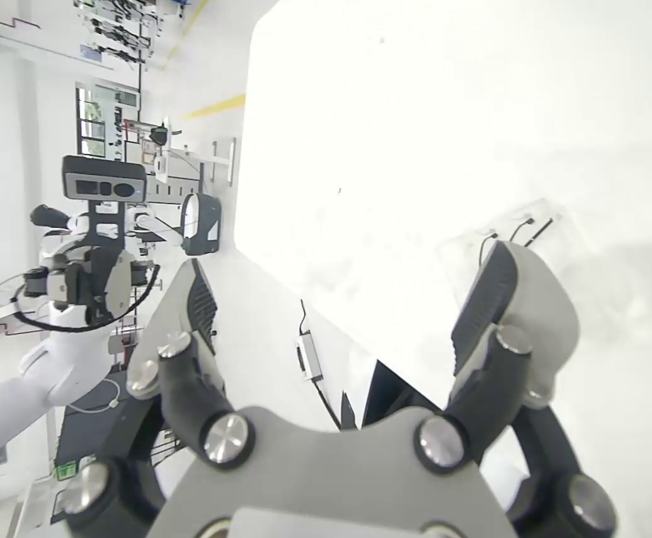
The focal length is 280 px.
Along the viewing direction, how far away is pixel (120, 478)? 67 mm
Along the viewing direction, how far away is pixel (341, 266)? 432 mm
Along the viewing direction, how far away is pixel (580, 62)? 186 mm
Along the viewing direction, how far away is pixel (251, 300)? 2518 mm
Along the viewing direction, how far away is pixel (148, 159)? 2681 mm
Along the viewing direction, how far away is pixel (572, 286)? 208 mm
